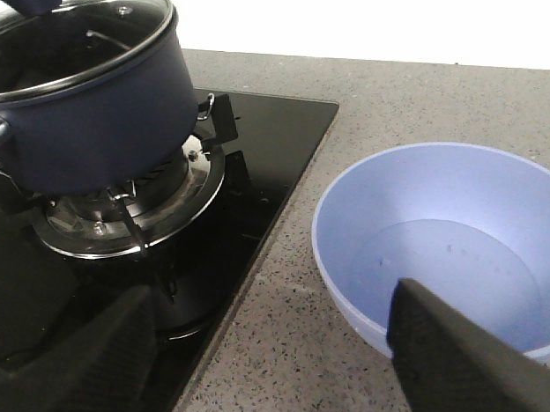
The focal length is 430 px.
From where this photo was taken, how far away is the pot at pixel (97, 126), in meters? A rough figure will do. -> 0.27m
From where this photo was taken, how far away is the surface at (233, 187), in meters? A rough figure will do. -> 0.38m
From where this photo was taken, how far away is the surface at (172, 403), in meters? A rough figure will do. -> 0.26m
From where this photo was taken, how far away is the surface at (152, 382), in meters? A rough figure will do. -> 0.27m
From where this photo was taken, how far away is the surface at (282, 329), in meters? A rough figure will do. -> 0.29m
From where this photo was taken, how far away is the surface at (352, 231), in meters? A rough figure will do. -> 0.30m
